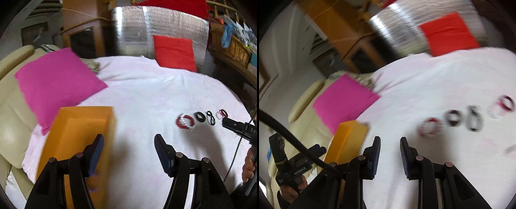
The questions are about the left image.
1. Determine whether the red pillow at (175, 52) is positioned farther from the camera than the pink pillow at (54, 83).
yes
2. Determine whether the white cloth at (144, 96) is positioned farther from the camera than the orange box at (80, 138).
yes
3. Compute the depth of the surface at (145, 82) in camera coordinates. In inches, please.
~19.7 in
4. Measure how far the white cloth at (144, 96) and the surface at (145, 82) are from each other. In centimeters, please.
~13.9 cm
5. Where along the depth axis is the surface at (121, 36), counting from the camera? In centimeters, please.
~78.4 cm
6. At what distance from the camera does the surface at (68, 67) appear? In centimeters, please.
~36.8 cm
